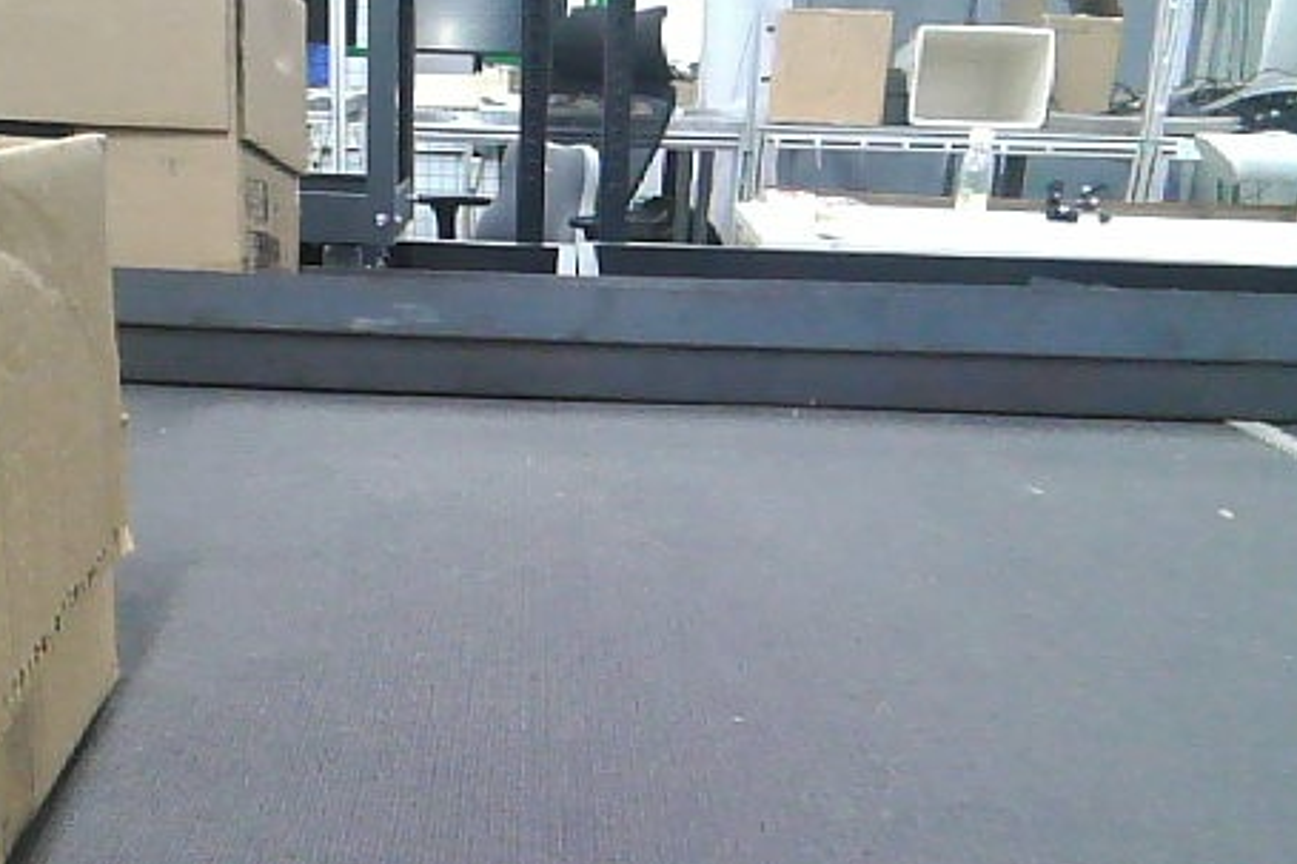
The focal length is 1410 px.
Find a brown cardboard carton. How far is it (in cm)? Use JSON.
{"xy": [200, 203], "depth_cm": 93.0}
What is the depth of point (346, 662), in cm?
55.7
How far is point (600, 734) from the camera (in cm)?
50.2
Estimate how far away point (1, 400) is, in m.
0.371
